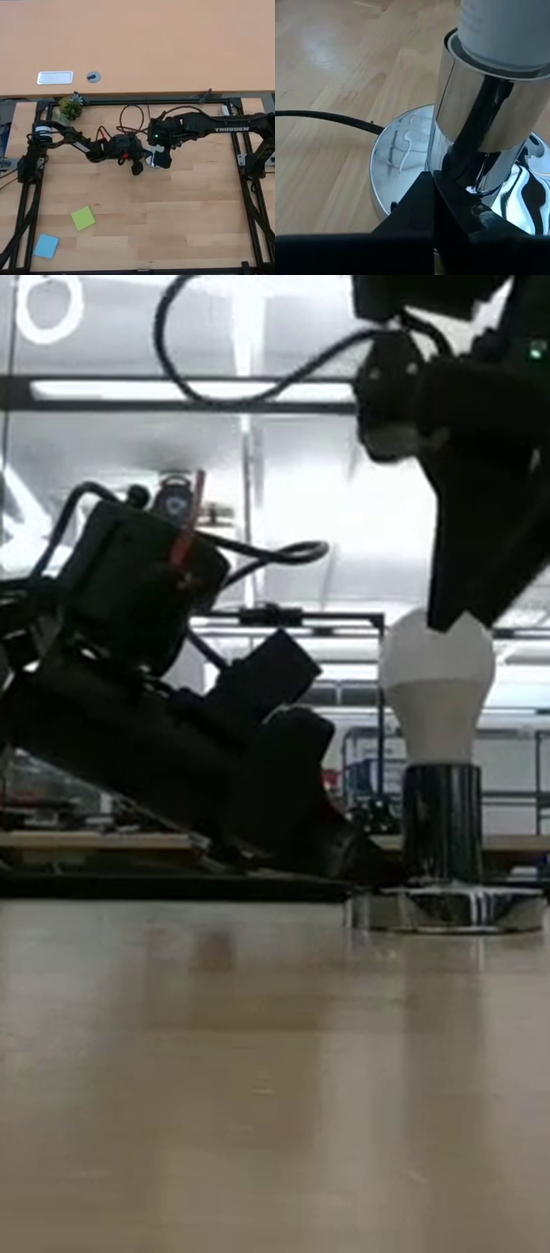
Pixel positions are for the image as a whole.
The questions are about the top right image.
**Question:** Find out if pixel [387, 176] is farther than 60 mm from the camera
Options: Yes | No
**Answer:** Yes

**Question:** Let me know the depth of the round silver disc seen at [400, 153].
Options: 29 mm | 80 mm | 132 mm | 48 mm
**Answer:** 132 mm

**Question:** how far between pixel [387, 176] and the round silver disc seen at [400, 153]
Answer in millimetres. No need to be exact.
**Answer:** 15 mm

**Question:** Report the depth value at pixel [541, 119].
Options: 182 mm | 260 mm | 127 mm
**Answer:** 182 mm

